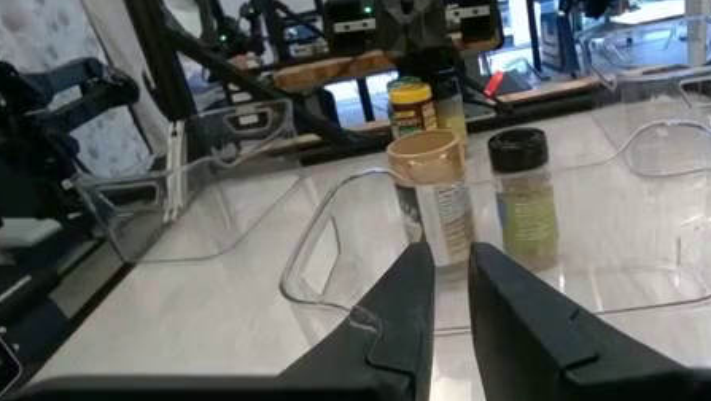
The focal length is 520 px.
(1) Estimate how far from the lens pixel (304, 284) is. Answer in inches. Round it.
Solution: Approx. 17 in.
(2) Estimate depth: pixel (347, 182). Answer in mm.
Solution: Approx. 595 mm.
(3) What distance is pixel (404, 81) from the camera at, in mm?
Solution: Approx. 586 mm.
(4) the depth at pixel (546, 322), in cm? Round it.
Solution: Approx. 7 cm.
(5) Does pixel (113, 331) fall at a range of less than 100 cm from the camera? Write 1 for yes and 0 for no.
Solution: 1
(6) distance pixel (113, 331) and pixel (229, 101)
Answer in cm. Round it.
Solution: Approx. 46 cm.
